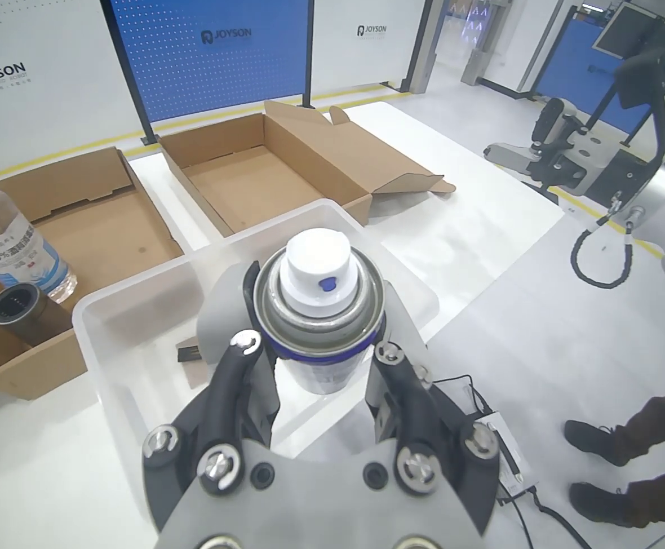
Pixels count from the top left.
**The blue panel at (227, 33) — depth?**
189.4 cm.

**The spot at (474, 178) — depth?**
63.0 cm.

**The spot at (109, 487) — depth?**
21.4 cm.

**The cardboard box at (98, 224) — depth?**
39.3 cm.

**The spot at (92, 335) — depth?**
20.9 cm.

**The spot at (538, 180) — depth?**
29.8 cm.

